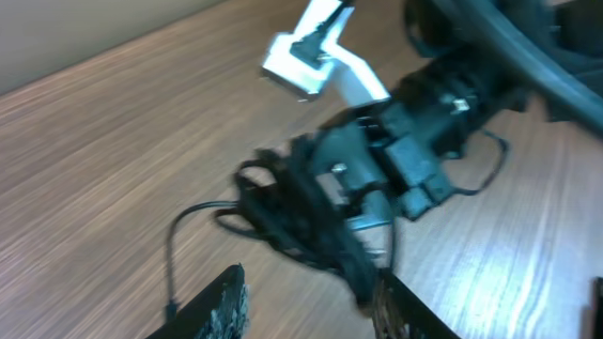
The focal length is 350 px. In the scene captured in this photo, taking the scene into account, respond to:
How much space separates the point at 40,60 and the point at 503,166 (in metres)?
0.674

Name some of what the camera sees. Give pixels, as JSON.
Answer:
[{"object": "thin strand", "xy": [169, 256]}]

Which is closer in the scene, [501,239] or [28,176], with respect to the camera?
[28,176]

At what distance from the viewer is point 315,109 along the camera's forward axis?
500 millimetres

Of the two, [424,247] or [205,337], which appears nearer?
[205,337]

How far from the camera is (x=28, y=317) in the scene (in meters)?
0.289

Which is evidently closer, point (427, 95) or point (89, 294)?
point (427, 95)

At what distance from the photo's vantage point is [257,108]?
46.7 centimetres

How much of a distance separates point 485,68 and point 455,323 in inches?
12.96

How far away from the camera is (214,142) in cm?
42.1

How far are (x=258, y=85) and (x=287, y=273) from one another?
0.852 ft

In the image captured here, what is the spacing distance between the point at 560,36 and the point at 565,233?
0.494 m

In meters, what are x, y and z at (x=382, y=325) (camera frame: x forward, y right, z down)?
(0.084, 0.020, 0.038)

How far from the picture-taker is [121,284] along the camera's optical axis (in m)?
0.321

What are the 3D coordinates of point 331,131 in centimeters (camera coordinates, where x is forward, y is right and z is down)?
(19.7, 1.8, -2.2)

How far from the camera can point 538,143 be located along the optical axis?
2.138ft

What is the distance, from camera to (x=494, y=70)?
0.671 feet

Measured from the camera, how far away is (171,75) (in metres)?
0.446
